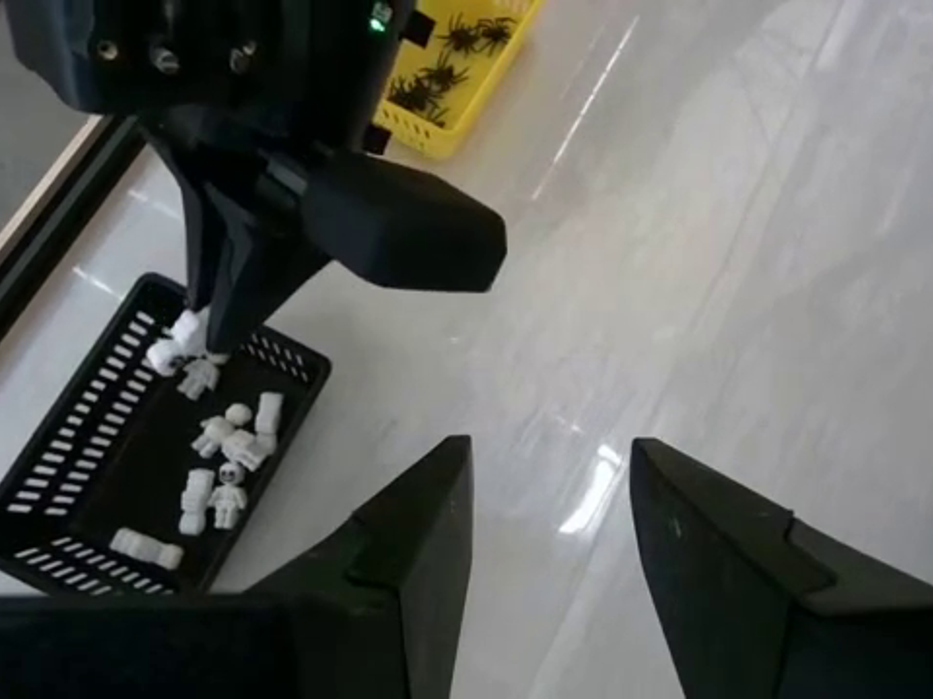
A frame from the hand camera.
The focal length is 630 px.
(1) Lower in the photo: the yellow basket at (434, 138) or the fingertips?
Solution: the fingertips
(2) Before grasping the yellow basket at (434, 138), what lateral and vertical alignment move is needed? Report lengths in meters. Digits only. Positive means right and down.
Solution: -0.049, -0.049
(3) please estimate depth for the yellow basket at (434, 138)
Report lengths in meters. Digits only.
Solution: 0.375
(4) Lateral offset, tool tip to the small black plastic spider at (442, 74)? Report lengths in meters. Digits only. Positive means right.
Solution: -0.049
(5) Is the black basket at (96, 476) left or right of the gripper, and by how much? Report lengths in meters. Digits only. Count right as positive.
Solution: -0.232
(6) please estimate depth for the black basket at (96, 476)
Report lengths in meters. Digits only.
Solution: 0.344
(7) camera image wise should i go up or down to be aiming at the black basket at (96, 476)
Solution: down
